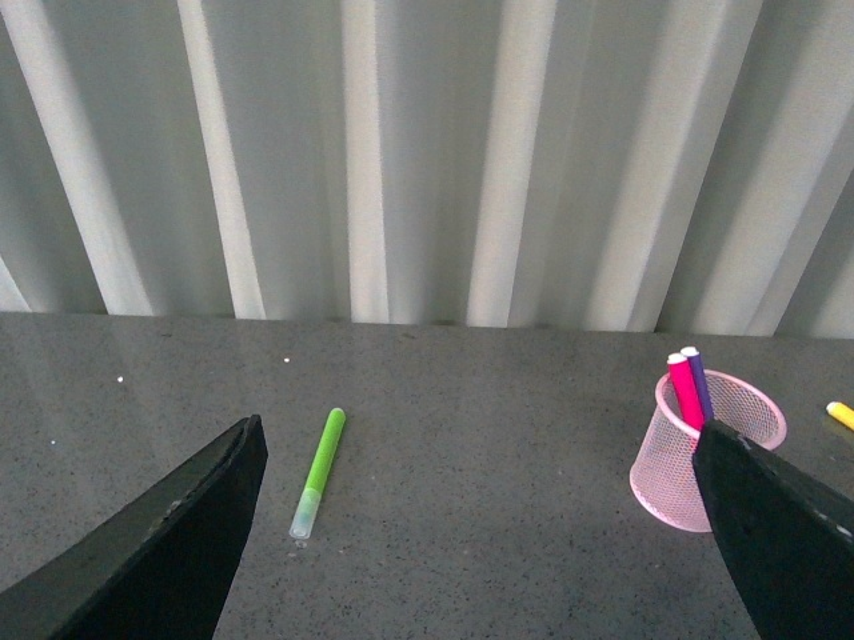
the pink pen offset left or right: right 17.2 cm
axial distance tip to the pink pen: 24.1 cm
